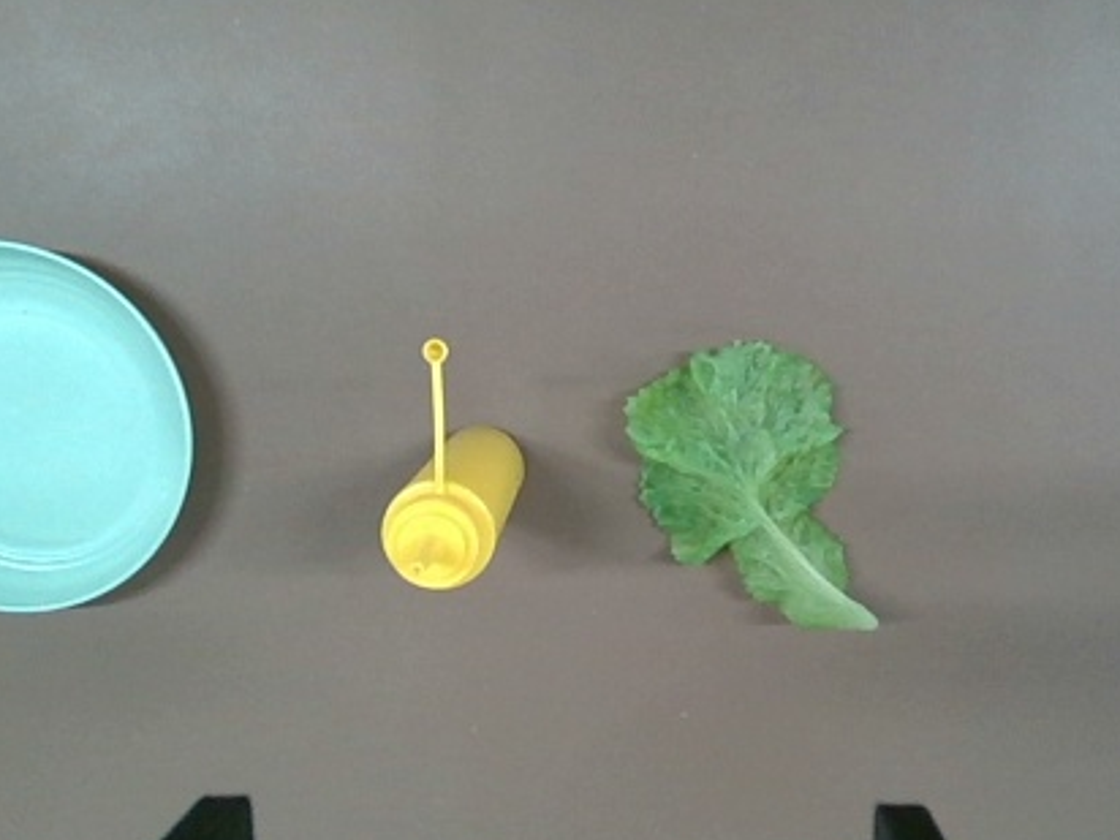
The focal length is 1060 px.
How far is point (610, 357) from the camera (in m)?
0.56
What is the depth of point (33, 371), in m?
0.56
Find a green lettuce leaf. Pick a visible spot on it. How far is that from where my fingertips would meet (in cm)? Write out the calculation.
Where the fingertips would meet: pixel (573, 827), depth ≈ 16.4 cm
Green lettuce leaf: pixel (735, 433), depth ≈ 55.6 cm
Forward = object depth - fingertip depth = 55.6 - 16.4 = 39.2 cm
Right of the fingertips ≈ 6.0 cm
Down from the fingertips ≈ -6.6 cm
Total distance = √(forward² + right² + down²) = √(39.2² + 6.0² + (-6.6)²) = 40.2 cm
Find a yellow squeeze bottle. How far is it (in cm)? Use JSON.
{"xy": [447, 520], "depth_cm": 42.6}
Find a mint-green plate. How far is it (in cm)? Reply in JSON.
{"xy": [4, 441], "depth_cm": 56.8}
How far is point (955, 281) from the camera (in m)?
0.56
